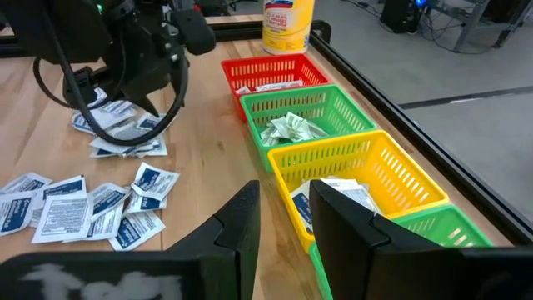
Question: Measuring the white packet near [141, 225]'s sideways offset from the gripper along the camera's left-to-right axis, is it positive or negative? Return JSON.
Answer: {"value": "negative"}

Question: To approach the white packet near [141, 225] from its side facing toward the gripper, should you come in from the left or right, in the camera's view? Return JSON.
Answer: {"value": "right"}

